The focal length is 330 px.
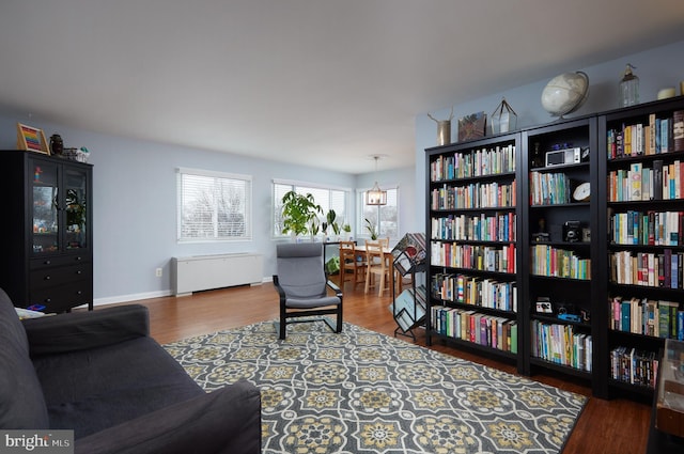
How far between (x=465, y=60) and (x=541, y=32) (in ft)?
1.75

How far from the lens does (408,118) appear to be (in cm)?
404

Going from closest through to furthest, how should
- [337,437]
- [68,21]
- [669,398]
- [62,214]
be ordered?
[669,398], [337,437], [68,21], [62,214]

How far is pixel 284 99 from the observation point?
347 centimetres

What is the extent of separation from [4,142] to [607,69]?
633cm

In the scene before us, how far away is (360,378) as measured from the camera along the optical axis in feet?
8.32

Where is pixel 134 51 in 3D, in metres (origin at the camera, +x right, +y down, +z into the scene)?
(-1.58, -1.34, 2.53)

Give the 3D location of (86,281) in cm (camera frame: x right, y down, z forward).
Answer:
(-327, 70, 424)

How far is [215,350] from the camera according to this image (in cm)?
306

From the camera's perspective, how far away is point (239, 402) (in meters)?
1.00

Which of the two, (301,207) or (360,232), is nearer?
(301,207)

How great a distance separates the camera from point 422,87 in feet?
10.3

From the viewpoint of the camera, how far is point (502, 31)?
2248 millimetres

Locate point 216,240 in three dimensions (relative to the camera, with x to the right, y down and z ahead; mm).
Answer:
(-2268, 251, 5992)

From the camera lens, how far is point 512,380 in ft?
8.29

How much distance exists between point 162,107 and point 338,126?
2.07m

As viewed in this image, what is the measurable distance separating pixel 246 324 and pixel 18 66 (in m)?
3.14

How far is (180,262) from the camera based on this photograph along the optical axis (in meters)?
5.29

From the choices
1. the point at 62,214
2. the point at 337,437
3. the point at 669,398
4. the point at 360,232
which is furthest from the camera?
the point at 360,232

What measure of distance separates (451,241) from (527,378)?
129 centimetres

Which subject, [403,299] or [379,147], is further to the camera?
[379,147]

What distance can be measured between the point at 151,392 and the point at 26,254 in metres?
3.29
